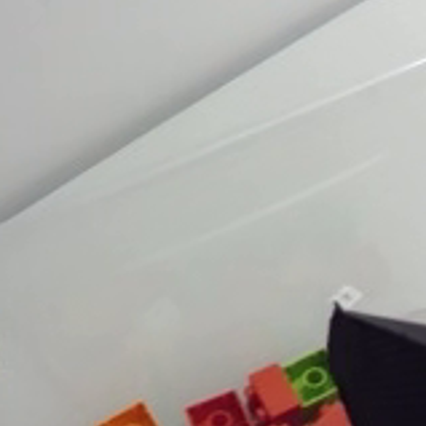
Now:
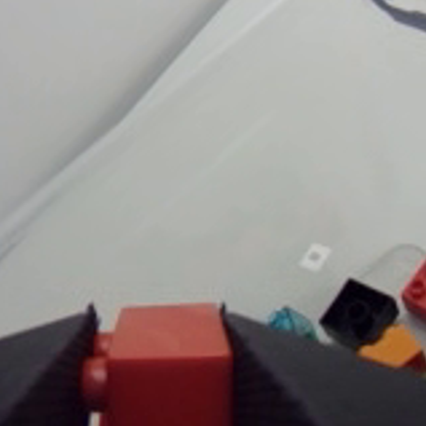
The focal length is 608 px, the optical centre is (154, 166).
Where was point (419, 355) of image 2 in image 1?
out of view
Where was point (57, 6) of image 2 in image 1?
out of view
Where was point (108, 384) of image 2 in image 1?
moved
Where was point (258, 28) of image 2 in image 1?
[402, 79]
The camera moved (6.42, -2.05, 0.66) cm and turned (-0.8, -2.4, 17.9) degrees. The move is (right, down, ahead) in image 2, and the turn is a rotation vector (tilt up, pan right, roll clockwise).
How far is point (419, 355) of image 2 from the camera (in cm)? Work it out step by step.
Same point in image 1: out of view, so can't triangulate
Depth by eye ≈ 26.7 cm
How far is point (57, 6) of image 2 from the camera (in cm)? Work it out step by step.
Same point in image 1: out of view, so can't triangulate
Depth by eye ≈ 53.8 cm
